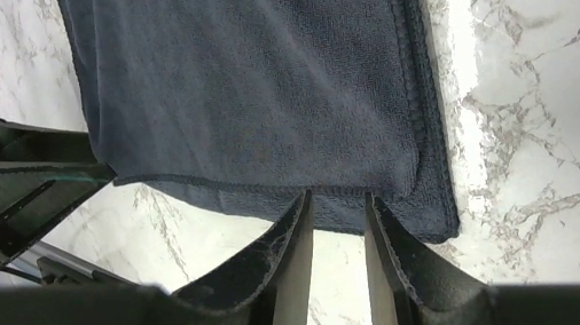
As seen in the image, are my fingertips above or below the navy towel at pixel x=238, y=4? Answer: Below
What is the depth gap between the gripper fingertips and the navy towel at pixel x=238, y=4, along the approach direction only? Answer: 126 mm
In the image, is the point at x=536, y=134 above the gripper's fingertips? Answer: Yes
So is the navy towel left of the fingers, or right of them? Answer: Left
